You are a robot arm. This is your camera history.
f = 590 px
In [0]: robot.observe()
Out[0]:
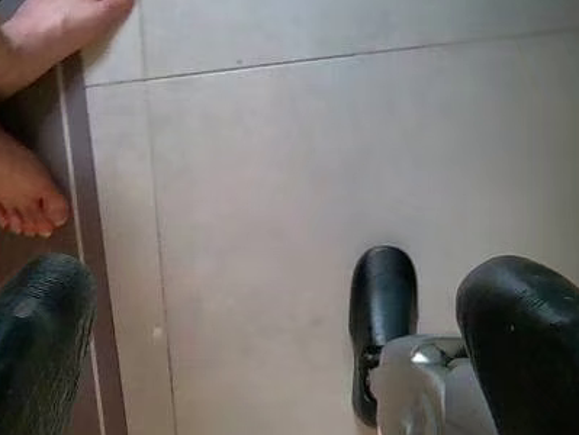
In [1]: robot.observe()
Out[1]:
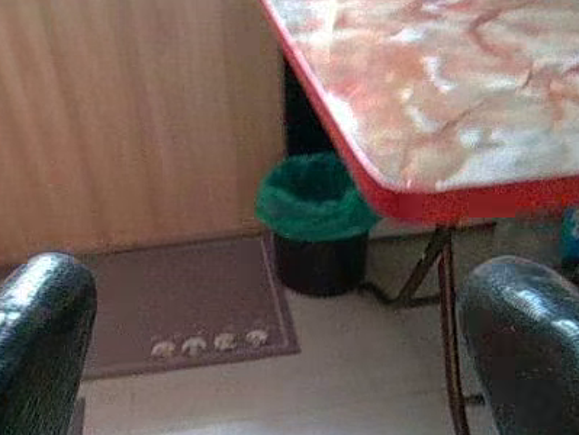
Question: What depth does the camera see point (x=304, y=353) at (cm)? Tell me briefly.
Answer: Looks like 116.4 centimetres.

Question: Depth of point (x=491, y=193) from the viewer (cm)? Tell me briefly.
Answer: Depth: 26.8 centimetres.

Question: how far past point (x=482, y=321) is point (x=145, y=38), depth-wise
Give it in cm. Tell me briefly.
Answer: Just about 114.0 centimetres.

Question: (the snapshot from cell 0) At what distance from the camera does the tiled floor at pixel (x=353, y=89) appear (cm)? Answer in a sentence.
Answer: That's 64.4 centimetres.

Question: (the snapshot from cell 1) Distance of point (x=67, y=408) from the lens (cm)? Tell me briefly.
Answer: Estimated at 8.7 centimetres.

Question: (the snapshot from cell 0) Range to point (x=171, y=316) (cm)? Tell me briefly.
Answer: 65.1 centimetres.

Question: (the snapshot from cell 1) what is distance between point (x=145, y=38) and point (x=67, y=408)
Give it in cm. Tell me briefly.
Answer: Just about 124.7 centimetres.

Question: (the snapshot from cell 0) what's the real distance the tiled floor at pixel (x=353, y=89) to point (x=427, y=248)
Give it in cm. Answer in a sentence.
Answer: I get 18.6 centimetres.

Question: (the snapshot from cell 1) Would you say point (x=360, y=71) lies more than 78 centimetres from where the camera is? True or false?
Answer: False.

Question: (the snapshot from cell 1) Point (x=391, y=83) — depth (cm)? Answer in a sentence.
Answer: Point (x=391, y=83) sits about 38.3 centimetres away.

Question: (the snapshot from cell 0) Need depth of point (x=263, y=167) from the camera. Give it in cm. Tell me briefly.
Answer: Roughly 64.4 centimetres from the viewpoint.

